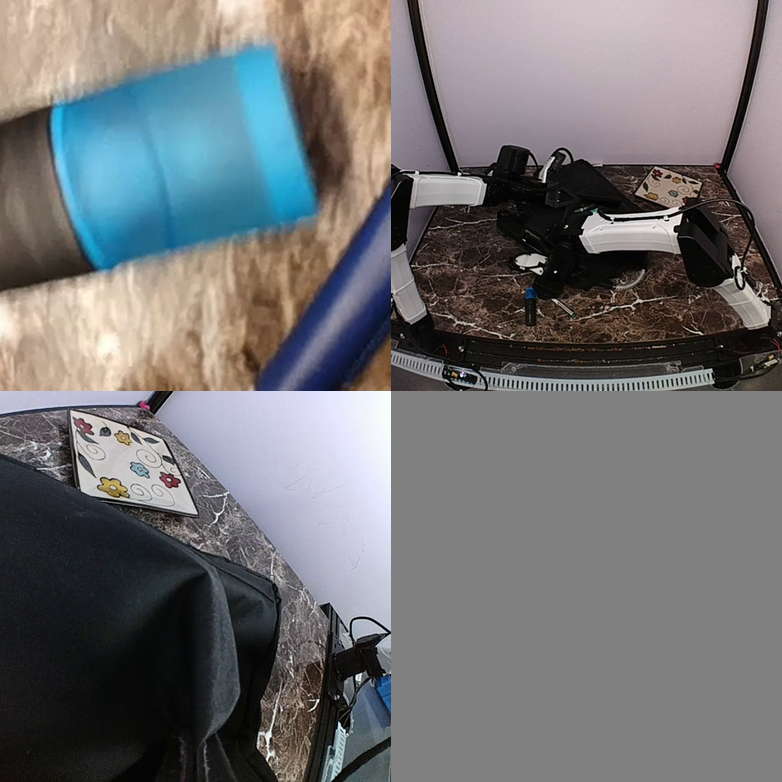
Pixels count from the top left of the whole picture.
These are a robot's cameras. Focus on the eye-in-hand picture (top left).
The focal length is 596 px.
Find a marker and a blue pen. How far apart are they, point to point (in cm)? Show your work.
Marker: pixel (33, 191), depth ≈ 7.9 cm
Blue pen: pixel (346, 296), depth ≈ 8.5 cm
Offset across the image ≈ 4.7 cm
Depth offset = 8.5 - 7.9 = 0.6 cm
Straight-line distance = √(offset across the image² + depth offset²) = √(4.7² + 0.6²) = 4.7 cm
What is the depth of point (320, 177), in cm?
9.2
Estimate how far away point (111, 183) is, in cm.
7.8
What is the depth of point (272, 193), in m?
0.078
